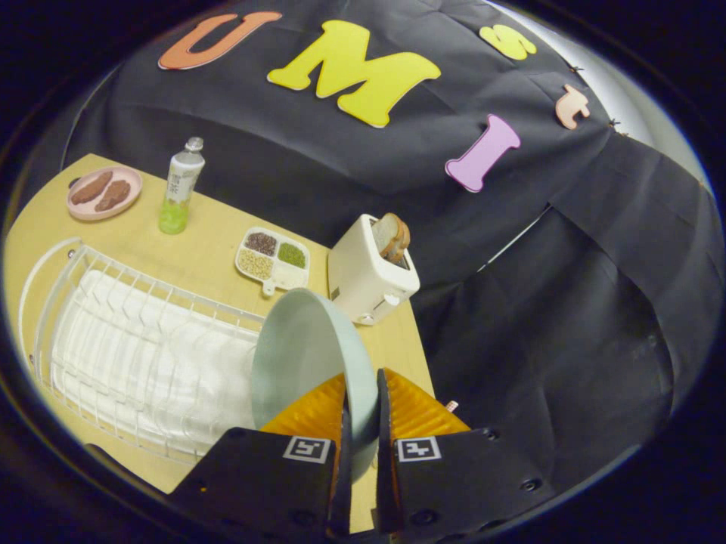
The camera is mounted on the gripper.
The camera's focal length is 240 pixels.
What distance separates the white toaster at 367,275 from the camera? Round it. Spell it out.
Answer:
Forty-six centimetres.
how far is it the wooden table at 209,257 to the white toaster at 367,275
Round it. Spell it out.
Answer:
Thirty-three centimetres.
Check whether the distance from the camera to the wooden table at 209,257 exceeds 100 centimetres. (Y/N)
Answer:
N.
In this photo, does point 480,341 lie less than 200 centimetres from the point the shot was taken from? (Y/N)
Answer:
Y.
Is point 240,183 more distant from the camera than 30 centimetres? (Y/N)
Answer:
Y.
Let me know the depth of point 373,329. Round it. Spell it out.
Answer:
Fifty-eight centimetres.
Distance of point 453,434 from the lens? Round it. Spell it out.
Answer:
Six centimetres.
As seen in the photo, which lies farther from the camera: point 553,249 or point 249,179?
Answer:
Point 553,249.
